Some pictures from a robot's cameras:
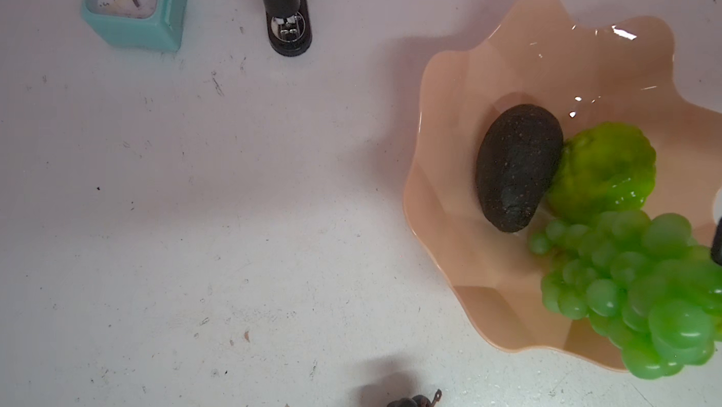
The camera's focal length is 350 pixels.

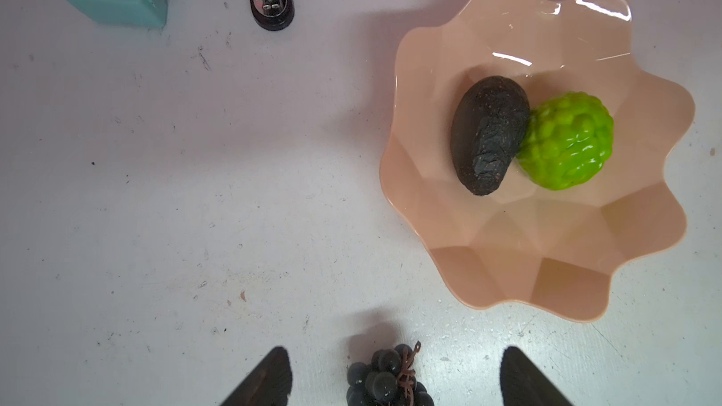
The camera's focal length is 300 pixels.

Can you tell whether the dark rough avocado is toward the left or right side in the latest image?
Right
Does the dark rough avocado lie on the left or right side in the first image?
Right
